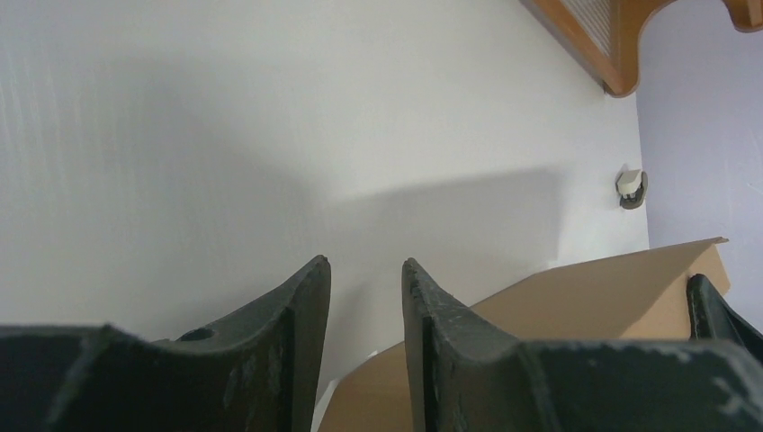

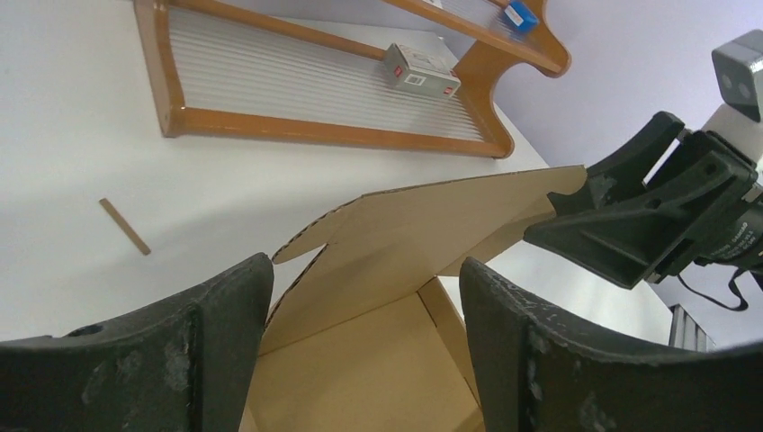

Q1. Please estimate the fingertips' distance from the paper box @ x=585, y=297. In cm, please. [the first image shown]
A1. 14.3 cm.

